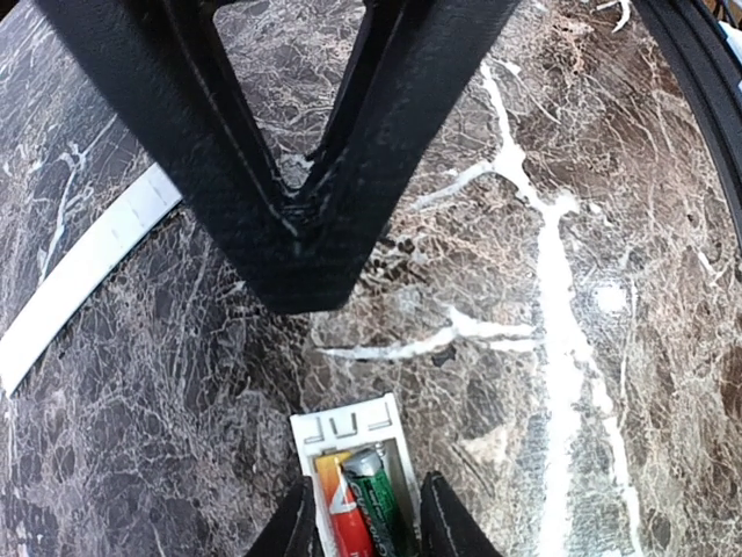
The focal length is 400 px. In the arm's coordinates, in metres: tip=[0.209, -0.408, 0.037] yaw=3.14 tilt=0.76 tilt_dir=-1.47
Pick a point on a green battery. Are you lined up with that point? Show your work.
Green battery: pixel (364, 472)
Where the gripper would land if lowered straight down: (371, 491)
Offset right in the image ~ -0.001 m
Offset up in the image ~ 0.006 m
Image right, in the arm's axes = (cos(yaw), sin(yaw)) = (cos(3.14), sin(3.14)) = (-1.000, 0.002)
Image up, in the arm's axes = (-sin(yaw), cos(yaw)) = (-0.002, -1.000)
Move = offset right * image right + offset up * image up = -0.001 * (-1.000, 0.002) + 0.006 * (-0.002, -1.000) = (0.001, -0.006) m
New position = tip + move = (0.209, -0.408) + (0.001, -0.006) = (0.210, -0.414) m
Length of the move = sqrt(0.001**2 + (-0.006)**2) = 0.006 m
Lined up (within 0.02 m)? 0.006 < 0.02, so yes
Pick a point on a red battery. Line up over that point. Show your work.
Red battery: pixel (354, 542)
Where the gripper would land if lowered straight down: (371, 491)
Offset right in the image ~ -0.004 m
Offset up in the image ~ -0.015 m
Image right, in the arm's axes = (cos(yaw), sin(yaw)) = (cos(3.14), sin(3.14)) = (-1.000, 0.002)
Image up, in the arm's axes = (-sin(yaw), cos(yaw)) = (-0.002, -1.000)
Move = offset right * image right + offset up * image up = -0.004 * (-1.000, 0.002) + (-0.015) * (-0.002, -1.000) = (0.004, 0.015) m
New position = tip + move = (0.209, -0.408) + (0.004, 0.015) = (0.213, -0.393) m
Length of the move = sqrt(0.004**2 + 0.015**2) = 0.016 m
Already lined up (within 0.02 m)? 0.016 < 0.02, so yes
